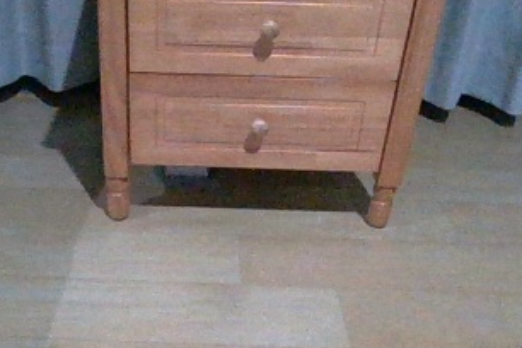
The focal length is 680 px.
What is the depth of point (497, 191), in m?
1.18
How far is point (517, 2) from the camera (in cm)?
122.2
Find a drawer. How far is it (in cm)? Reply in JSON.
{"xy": [200, 17], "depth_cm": 90.2}
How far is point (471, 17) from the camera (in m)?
1.21
